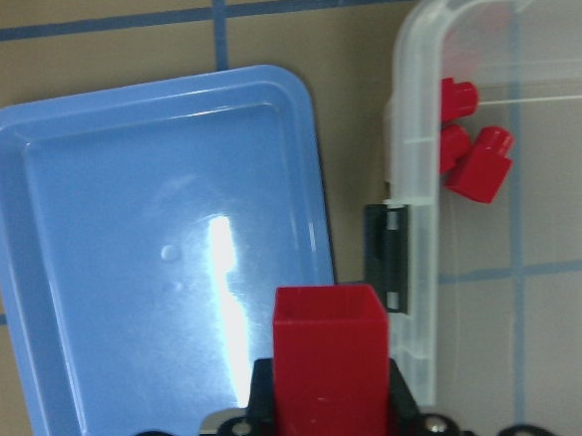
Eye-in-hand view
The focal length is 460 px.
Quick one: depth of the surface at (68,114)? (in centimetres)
34.9 centimetres
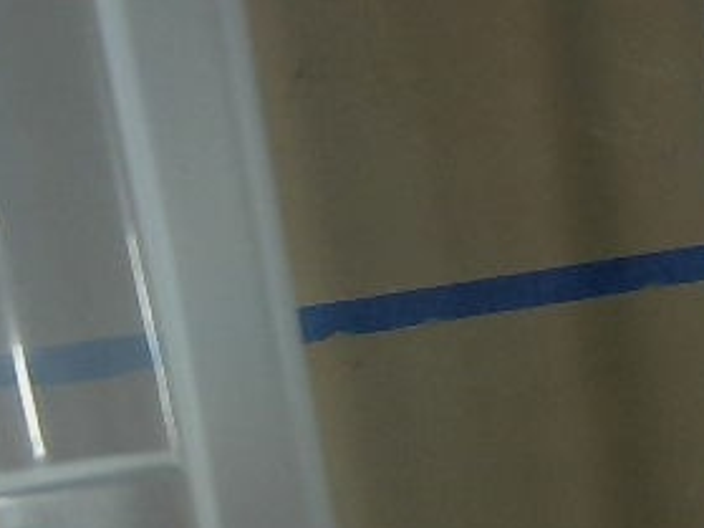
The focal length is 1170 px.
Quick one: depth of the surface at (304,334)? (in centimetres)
32.0 centimetres
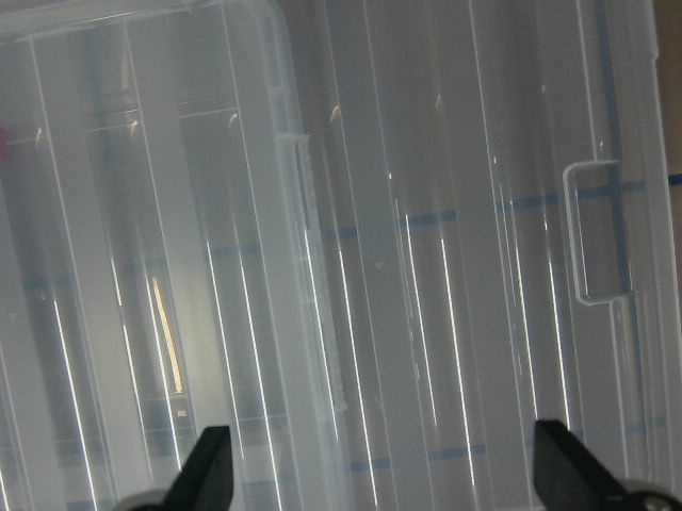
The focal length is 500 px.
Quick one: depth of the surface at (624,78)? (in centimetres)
46.7 centimetres
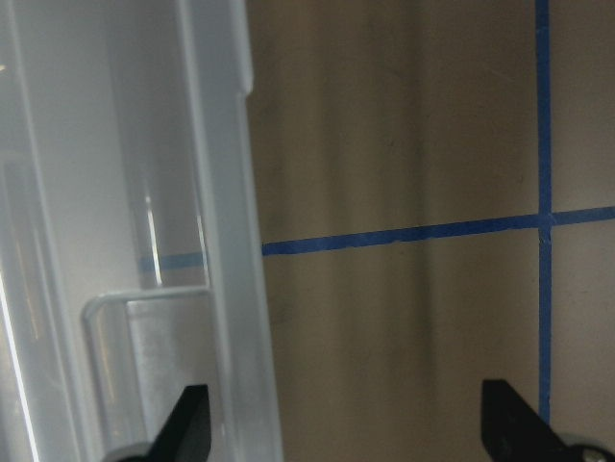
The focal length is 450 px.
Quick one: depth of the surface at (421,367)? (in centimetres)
34.4 centimetres
